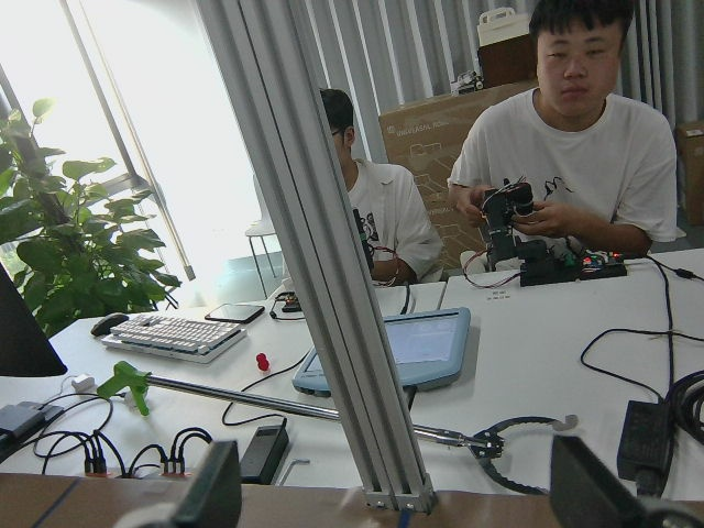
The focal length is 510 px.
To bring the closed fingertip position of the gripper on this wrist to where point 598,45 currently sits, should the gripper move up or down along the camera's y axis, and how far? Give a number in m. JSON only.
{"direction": "up", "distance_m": 0.501}

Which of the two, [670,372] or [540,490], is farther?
[670,372]

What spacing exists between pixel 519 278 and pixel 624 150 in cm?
45.5

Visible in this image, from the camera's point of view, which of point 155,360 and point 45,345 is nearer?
point 45,345

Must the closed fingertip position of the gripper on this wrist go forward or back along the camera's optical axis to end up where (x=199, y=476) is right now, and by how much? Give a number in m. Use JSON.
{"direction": "back", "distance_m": 0.037}

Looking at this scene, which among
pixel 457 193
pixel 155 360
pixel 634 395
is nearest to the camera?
pixel 634 395

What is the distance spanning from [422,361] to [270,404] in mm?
253

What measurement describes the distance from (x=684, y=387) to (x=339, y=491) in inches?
18.09

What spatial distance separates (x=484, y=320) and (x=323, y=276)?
24.21 inches

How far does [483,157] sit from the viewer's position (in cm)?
138.3

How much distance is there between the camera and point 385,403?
0.46m

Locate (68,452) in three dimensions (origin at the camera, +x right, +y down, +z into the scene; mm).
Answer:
(-507, 335, 904)

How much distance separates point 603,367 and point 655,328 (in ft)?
0.44

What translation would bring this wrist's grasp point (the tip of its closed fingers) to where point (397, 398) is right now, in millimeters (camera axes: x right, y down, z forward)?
(28, 68, 315)

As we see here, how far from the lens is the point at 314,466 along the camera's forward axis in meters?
0.72

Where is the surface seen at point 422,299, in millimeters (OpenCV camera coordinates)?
(149, 78, 1113)

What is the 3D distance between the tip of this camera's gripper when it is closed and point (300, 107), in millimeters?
279

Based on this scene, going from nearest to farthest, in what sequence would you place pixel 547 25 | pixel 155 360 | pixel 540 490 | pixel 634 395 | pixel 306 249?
pixel 306 249
pixel 540 490
pixel 634 395
pixel 547 25
pixel 155 360

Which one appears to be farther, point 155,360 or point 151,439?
point 155,360

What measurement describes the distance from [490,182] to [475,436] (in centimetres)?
88.3

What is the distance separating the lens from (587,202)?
1290mm

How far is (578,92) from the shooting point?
1.12 meters

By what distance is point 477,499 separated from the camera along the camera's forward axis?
1.648 feet

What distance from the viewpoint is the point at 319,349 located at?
17.99 inches

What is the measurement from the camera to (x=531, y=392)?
748mm

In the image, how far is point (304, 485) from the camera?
0.69 metres

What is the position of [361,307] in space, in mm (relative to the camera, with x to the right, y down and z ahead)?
(6, 36, 428)
